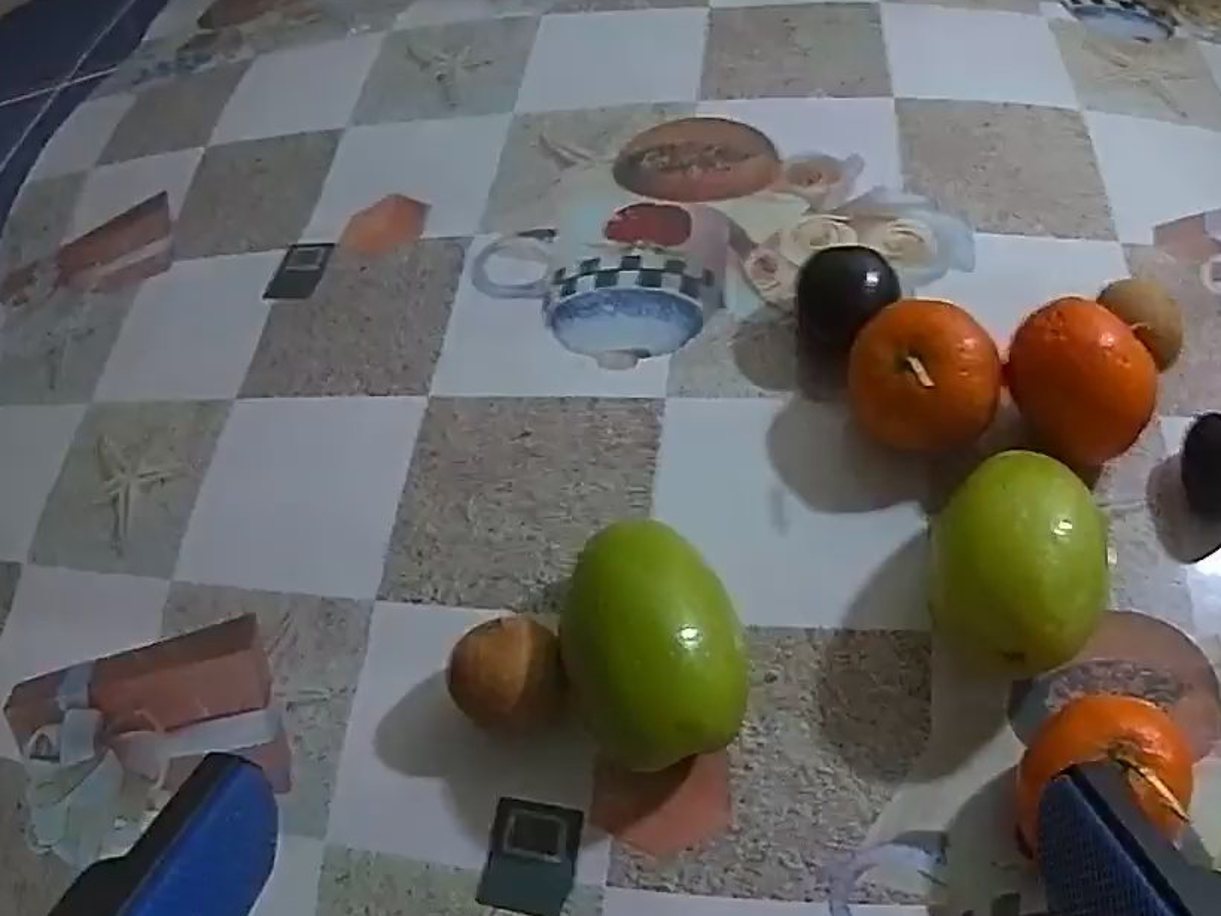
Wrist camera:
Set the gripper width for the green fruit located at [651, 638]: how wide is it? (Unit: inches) Approximately 1.3 in.
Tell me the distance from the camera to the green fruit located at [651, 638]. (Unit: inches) It's about 6.7 in away.
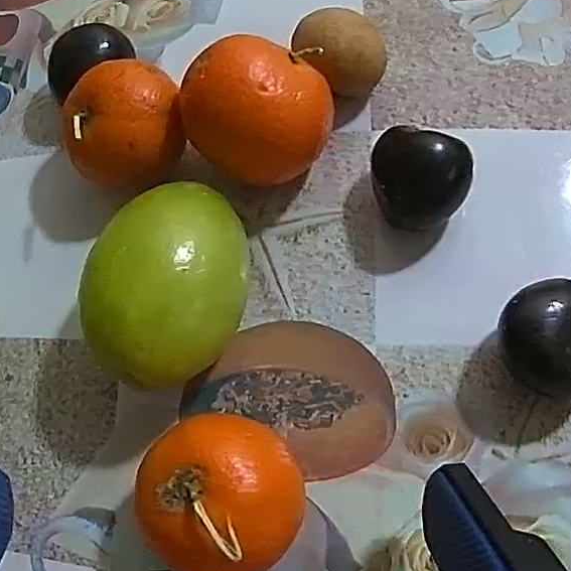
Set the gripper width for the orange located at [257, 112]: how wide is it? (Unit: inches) Approximately 1.5 in.
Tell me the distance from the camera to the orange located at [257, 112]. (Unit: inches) It's about 5.4 in away.
